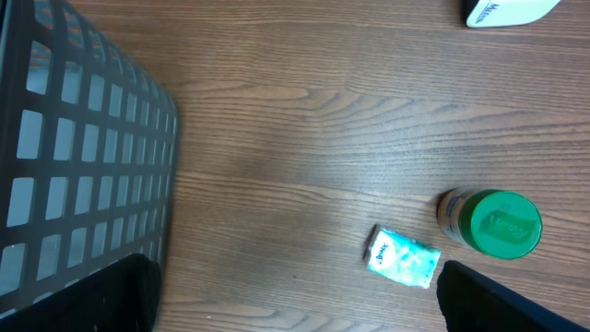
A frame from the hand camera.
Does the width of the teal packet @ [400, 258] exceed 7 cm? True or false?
false
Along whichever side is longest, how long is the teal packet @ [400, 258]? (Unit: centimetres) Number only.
7.6
